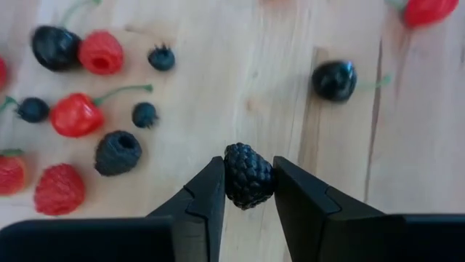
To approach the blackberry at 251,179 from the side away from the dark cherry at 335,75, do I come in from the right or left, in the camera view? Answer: left
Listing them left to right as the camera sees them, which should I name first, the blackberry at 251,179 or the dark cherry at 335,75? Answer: the blackberry
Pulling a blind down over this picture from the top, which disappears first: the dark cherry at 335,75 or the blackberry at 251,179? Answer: the dark cherry
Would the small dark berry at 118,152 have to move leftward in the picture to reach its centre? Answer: no
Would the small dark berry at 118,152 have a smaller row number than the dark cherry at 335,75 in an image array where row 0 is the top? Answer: no
